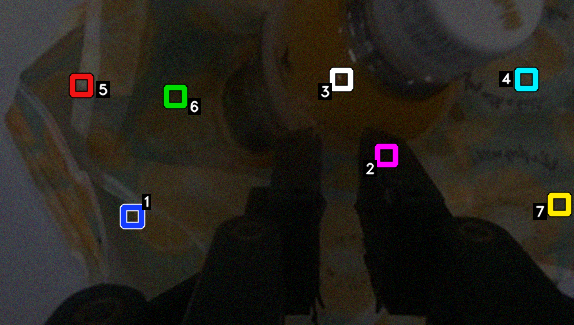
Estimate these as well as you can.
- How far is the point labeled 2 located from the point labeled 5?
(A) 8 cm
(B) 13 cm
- B
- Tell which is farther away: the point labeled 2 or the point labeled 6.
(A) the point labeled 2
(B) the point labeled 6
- B
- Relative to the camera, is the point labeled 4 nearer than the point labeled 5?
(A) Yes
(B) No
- B
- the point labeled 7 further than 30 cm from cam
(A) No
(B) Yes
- A
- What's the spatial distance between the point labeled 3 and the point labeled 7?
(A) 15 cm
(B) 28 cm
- A
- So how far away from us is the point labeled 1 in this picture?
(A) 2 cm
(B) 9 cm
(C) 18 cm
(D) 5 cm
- C
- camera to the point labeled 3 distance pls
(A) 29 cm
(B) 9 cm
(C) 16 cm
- B
